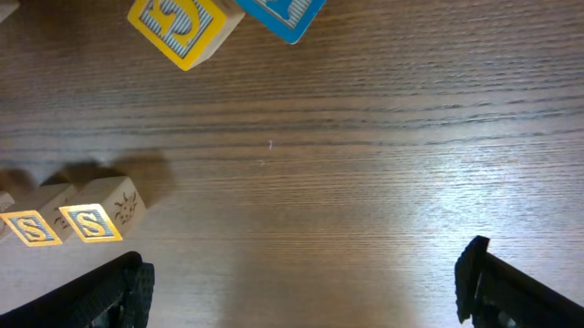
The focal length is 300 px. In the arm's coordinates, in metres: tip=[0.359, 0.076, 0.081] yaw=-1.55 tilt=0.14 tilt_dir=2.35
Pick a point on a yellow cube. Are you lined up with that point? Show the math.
Yellow cube: pixel (187, 26)
Going straight down, the gripper lands at: (305, 144)
Gap right in the image ≈ -0.048 m
Gap up in the image ≈ 0.066 m
Image right, in the arm's axes = (cos(yaw), sin(yaw)) = (cos(-1.55), sin(-1.55)) = (0.021, -1.000)
Image up, in the arm's axes = (-sin(yaw), cos(yaw)) = (1.000, 0.021)
Move = gap right × image right + gap up × image up = -0.048 × (0.021, -1.000) + 0.066 × (1.000, 0.021) = (0.065, 0.049) m
Goal = tip + move = (0.359, 0.076) + (0.065, 0.049) = (0.424, 0.125) m
Distance to move = √(0.065² + 0.049²) = 0.081 m
Lined up (within 0.02 m)? 0.081 ≥ 0.02, so no
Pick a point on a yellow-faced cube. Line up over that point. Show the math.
Yellow-faced cube: pixel (106, 209)
Going straight down, the gripper lands at: (305, 144)
Gap right in the image ≈ -0.119 m
Gap up in the image ≈ -0.036 m
Image right, in the arm's axes = (cos(yaw), sin(yaw)) = (cos(-1.55), sin(-1.55)) = (0.021, -1.000)
Image up, in the arm's axes = (-sin(yaw), cos(yaw)) = (1.000, 0.021)
Move = gap right × image right + gap up × image up = -0.119 × (0.021, -1.000) + (-0.036) × (1.000, 0.021) = (-0.038, 0.118) m
Goal = tip + move = (0.359, 0.076) + (-0.038, 0.118) = (0.321, 0.194) m
Distance to move = √((-0.038)² + 0.118²) = 0.124 m
Lined up already (within 0.02 m)? 0.124 ≥ 0.02, so no
